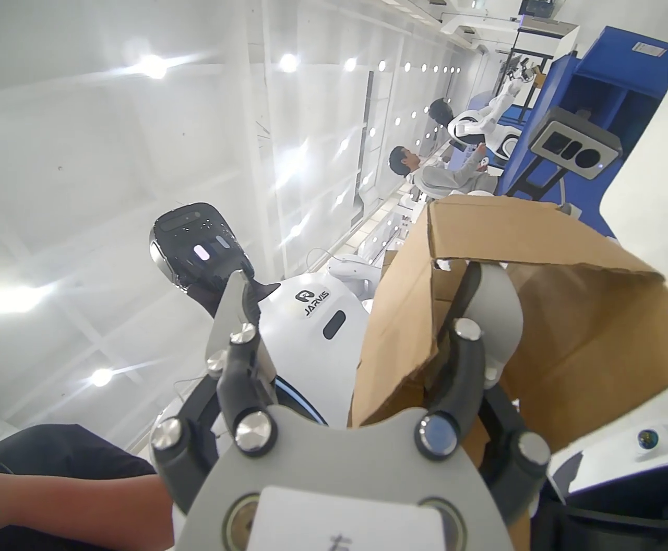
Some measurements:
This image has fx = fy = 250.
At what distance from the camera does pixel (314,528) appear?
About 4.2 centimetres.
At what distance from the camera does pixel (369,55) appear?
About 508.5 centimetres.
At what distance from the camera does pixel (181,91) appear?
About 293.4 centimetres.
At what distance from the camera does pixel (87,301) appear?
About 284.7 centimetres.
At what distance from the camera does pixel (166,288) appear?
About 361.4 centimetres.
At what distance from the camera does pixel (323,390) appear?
About 39.9 centimetres.
